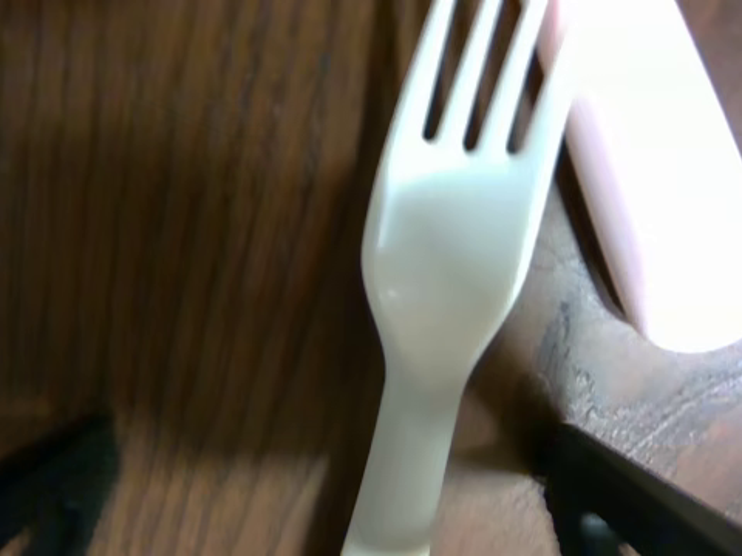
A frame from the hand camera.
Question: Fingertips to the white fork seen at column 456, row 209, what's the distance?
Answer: Roughly 5.3 centimetres.

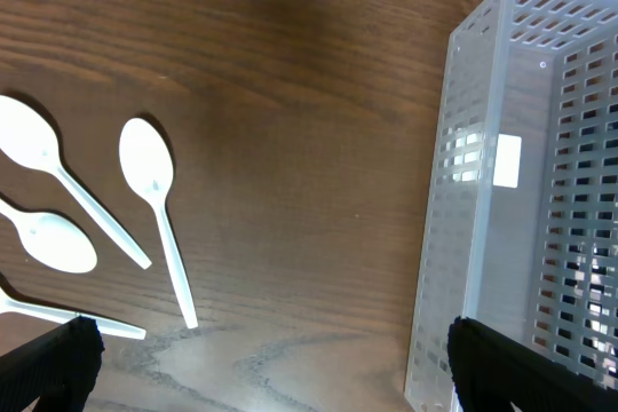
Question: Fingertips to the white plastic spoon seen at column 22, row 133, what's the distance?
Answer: Roughly 27.8 centimetres.

